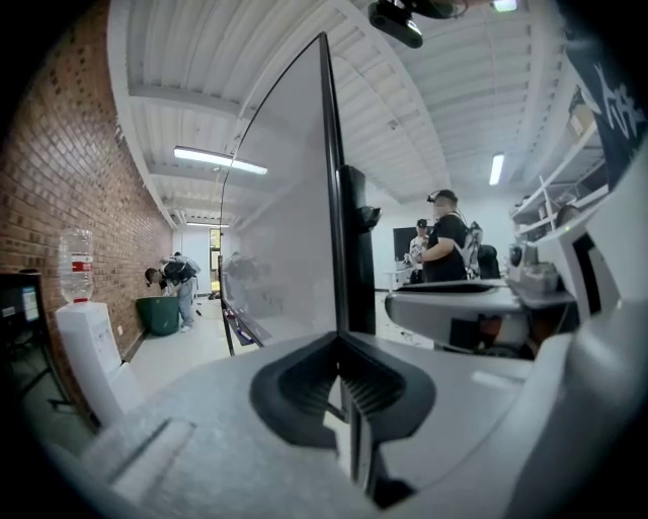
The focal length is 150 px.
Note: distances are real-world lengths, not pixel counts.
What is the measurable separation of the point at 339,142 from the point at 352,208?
0.084 m

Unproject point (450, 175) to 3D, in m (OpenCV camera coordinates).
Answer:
(2.403, -1.602, 2.333)

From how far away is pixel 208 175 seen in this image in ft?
6.430

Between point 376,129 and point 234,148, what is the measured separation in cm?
187.0

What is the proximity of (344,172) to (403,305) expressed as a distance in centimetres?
12.0

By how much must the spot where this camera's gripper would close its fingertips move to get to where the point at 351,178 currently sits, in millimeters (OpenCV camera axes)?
(13, -124, 18)

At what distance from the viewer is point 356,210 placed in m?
0.130

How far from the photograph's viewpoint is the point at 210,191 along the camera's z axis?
2.558 m

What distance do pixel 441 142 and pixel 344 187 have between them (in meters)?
2.620

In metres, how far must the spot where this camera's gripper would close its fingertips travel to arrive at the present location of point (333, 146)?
0.174

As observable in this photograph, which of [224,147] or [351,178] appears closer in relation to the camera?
[351,178]

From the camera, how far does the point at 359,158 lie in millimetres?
2135

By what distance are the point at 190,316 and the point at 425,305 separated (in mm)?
3044

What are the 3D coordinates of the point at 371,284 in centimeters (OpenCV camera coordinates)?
(3.9, 2.5, 13.6)

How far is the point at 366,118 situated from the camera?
1349 mm

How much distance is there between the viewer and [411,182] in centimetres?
281.3

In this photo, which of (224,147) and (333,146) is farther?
(224,147)

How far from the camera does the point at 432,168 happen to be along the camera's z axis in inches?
87.19

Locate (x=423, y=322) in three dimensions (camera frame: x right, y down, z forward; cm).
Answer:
(6.0, 4.1, 8.2)

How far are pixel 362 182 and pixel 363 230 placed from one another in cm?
4.8

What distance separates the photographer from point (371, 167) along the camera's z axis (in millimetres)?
2374

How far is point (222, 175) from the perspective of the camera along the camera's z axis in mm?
2084
